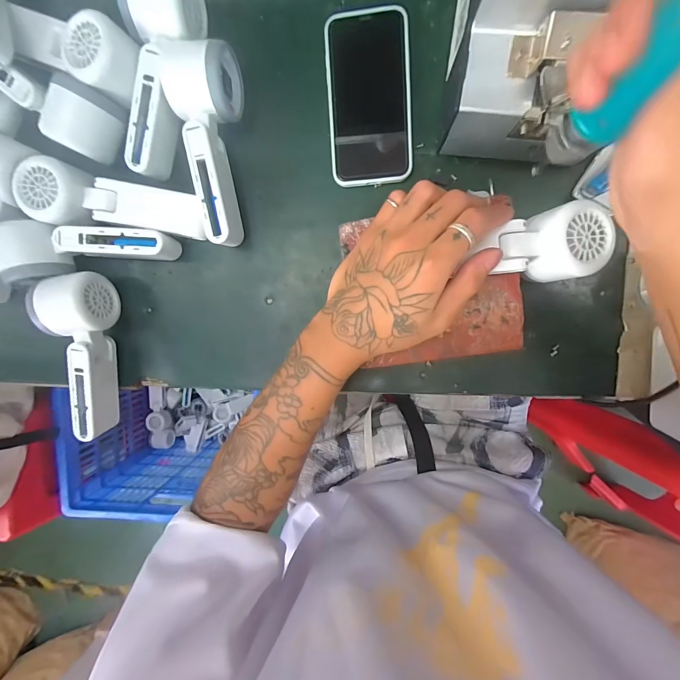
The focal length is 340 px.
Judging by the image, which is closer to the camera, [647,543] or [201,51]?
[201,51]

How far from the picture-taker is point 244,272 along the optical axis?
347 millimetres

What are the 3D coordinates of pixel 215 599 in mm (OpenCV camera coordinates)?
(-94, 196, 259)

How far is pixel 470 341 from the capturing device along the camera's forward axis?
0.977 feet

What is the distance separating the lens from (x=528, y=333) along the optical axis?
33.1cm

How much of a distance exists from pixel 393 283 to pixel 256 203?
185 millimetres

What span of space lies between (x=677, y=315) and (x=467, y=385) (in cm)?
16.7

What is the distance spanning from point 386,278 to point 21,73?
38.5cm

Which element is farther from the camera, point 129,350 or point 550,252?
point 129,350

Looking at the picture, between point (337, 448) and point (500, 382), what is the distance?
9.95 inches

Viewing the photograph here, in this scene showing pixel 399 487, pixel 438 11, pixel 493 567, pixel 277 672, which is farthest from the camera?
pixel 399 487

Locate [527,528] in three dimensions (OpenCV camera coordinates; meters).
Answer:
(0.176, 0.177, 0.322)

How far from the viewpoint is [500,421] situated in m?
0.470

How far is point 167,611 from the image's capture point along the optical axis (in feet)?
0.816

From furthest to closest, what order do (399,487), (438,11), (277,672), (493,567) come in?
(399,487) > (438,11) > (493,567) > (277,672)

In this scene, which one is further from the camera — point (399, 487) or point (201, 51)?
point (399, 487)

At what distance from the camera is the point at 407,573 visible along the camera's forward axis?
0.288 meters

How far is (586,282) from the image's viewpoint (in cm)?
32.3

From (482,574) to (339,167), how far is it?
14.26 inches

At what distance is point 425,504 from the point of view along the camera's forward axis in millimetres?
384

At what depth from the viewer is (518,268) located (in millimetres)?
266

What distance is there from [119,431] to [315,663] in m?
0.941

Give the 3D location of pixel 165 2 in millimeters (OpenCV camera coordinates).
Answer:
(-145, -280, 284)
